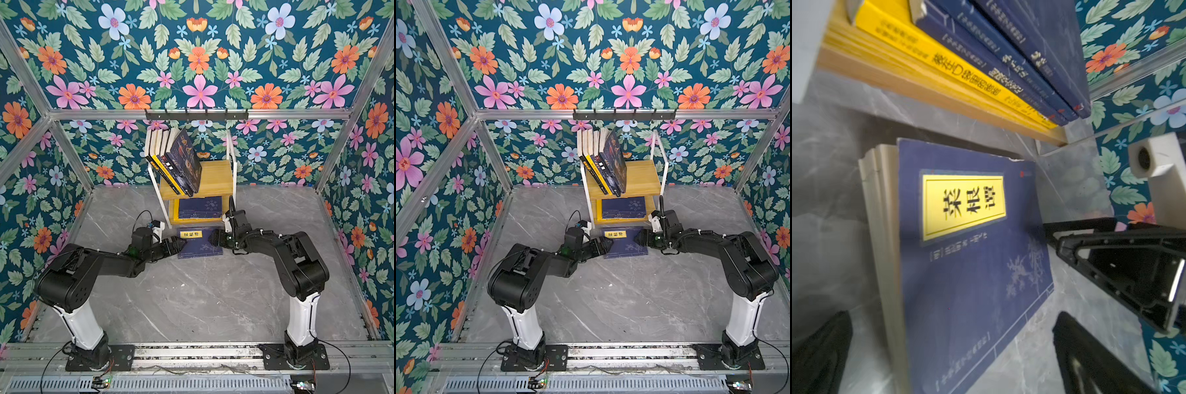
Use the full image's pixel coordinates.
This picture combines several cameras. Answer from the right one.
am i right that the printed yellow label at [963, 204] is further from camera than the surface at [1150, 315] no
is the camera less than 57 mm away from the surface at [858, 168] no
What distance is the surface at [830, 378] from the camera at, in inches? 2.8
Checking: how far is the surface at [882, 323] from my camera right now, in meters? 0.102
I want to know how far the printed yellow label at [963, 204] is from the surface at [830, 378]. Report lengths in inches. 3.5
